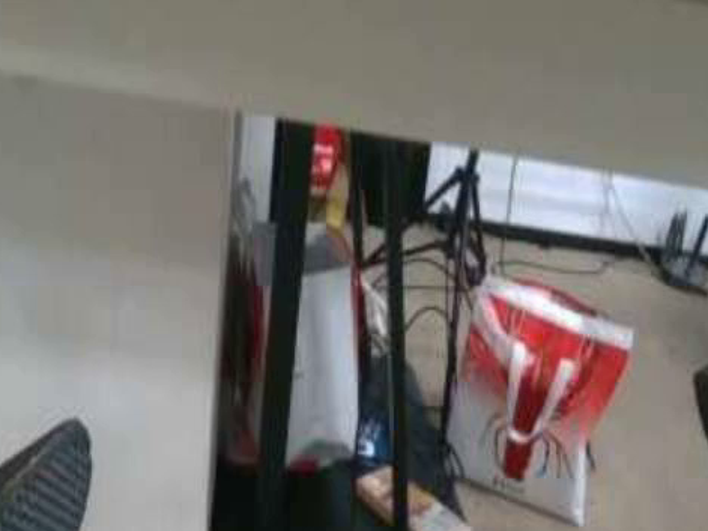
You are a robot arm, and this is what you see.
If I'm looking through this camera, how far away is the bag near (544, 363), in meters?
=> Maybe 1.363m.
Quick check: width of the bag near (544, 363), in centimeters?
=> Probably around 27.3cm.
